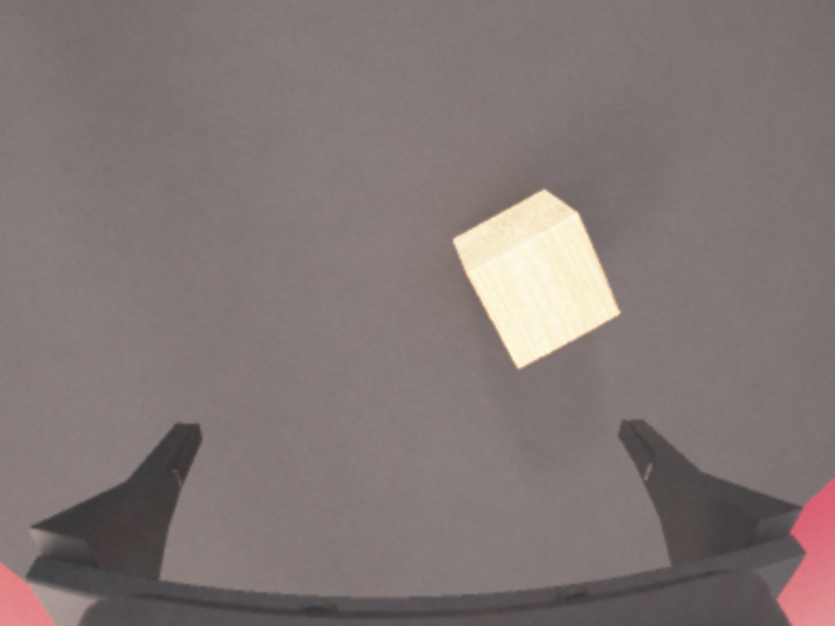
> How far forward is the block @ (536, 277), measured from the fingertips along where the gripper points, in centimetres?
Around 6.3 centimetres forward.
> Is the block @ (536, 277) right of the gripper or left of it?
Looks like right.
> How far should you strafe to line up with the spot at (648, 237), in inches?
Around 4.3 inches right.
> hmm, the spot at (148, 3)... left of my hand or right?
Left, judging by the image.
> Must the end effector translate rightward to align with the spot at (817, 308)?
yep
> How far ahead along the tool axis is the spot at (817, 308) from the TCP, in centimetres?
Roughly 10.1 centimetres ahead of the tips.
